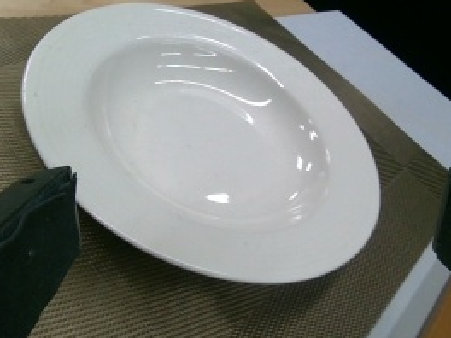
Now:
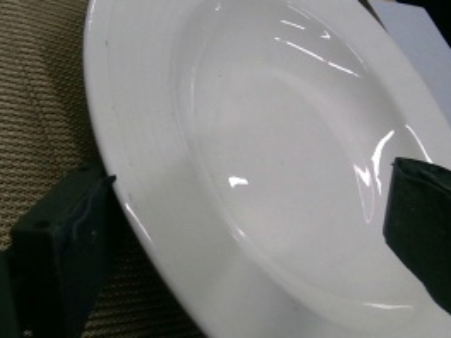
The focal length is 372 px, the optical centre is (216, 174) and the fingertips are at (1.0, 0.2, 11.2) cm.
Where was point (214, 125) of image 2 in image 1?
[132, 133]
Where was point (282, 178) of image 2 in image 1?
[195, 157]
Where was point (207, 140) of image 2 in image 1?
[126, 143]
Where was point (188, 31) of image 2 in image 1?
[98, 77]
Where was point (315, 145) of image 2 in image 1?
[223, 130]
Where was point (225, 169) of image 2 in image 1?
[144, 158]
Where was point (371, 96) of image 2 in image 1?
[264, 87]
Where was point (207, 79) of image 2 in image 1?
[124, 105]
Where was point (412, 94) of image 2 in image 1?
[297, 77]
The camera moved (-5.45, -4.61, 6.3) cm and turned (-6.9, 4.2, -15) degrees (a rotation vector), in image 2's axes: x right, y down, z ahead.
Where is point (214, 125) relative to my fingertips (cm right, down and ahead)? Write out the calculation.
Same point in image 1: (132, 133)
Lens distortion: small
Without the rotation = (132, 133) rotated by (6.9, -4.2, 15) degrees = (121, 61)
Shift in x = 121 - 214 = -93 px
Pixels from centre = 121 - 216 = -95 px
Depth = (focal length * move right - pixels from centre * move ahead) / shift = (372 * (-5.45) - (-95) * 6.3) / (-93) = (-2027.4 - (-598.5)) / (-93) = -1428.9 / (-93) = 15.4 cm
Right of the camera = (x - centre x) * depth / focal length = (214 - 216) * 15.4 / 372 = -0.1 cm
Down from the camera = (y - centre y) * depth / focal length = (125 - 174) * 15.4 / 372 = -2.0 cm
From the fingertips = (right, down, depth) - fingertips = (-0.1, -2.0, 15.4) - (1.0, 0.2, 11.2) = (-1.1, -2.2, 4.2) cm
Would closing now pinch that exact spot? no
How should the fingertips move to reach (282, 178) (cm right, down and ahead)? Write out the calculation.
Same point in image 1: (195, 157)
Lens distortion: small
Without the rotation = (195, 157) rotated by (6.9, -4.2, 15) degrees = (178, 103)
Shift in x = 178 - 282 = -104 px
Pixels from centre = 178 - 216 = -38 px
Depth = (focal length * move right - pixels from centre * move ahead) / shift = (372 * (-5.45) - (-38) * 6.3) / (-104) = (-2027.4 - (-239.4)) / (-104) = -1788 / (-104) = 17.2 cm
Right of the camera = (x - centre x) * depth / focal length = (282 - 216) * 17.2 / 372 = 3.1 cm
Down from the camera = (y - centre y) * depth / focal length = (178 - 174) * 17.2 / 372 = 0.2 cm
From the fingertips = (right, down, depth) - fingertips = (3.1, 0.2, 17.2) - (1.0, 0.2, 11.2) = (2.1, 0.0, 6.0) cm
Would closing now pinch that exact spot? no
